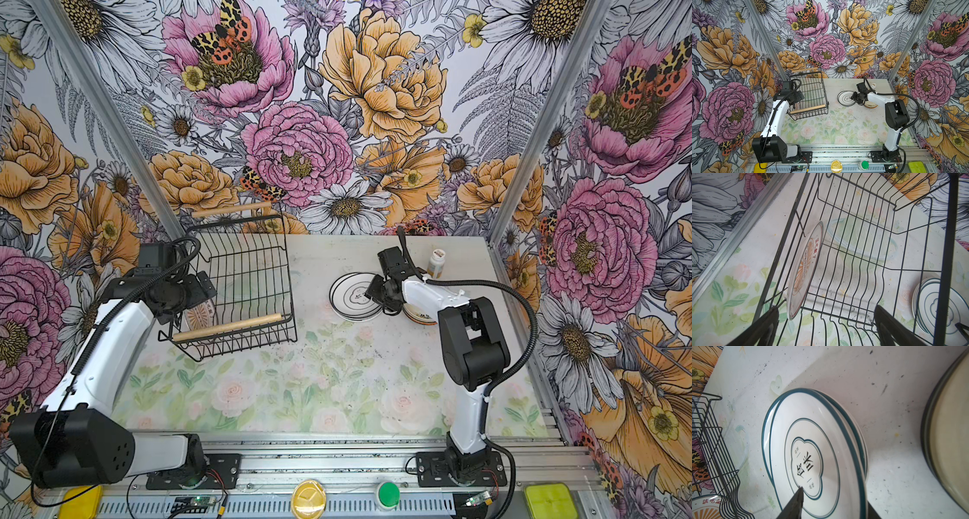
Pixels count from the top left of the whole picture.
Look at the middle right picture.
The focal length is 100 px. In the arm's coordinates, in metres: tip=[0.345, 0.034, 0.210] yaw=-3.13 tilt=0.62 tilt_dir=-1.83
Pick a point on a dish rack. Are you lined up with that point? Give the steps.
Dish rack: pixel (857, 250)
Going straight down, the gripper lands at: (813, 284)
Offset right in the image ≈ 0.140 m
Offset up in the image ≈ 0.096 m
Image right, in the arm's axes = (cos(yaw), sin(yaw)) = (cos(-3.13), sin(-3.13)) = (-1.000, -0.012)
Image up, in the arm's axes = (-sin(yaw), cos(yaw)) = (0.012, -1.000)
Move = offset right × image right + offset up × image up = 0.140 × (-1.000, -0.012) + 0.096 × (0.012, -1.000) = (-0.139, -0.098) m
Goal = tip + move = (0.345, 0.034) + (-0.139, -0.098) = (0.206, -0.064) m
Distance to move = √((-0.139)² + (-0.098)²) = 0.170 m
Lined up (within 0.02 m)? 0.170 ≥ 0.02, so no
